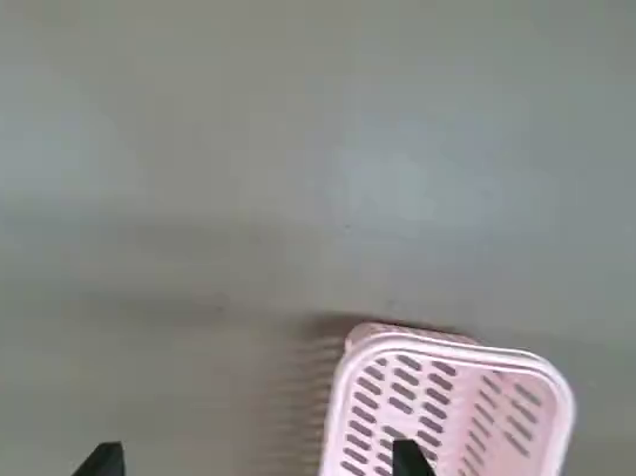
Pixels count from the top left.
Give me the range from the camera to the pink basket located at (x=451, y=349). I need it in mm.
371 millimeters

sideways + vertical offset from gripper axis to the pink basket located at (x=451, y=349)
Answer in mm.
right 141 millimeters; down 25 millimeters

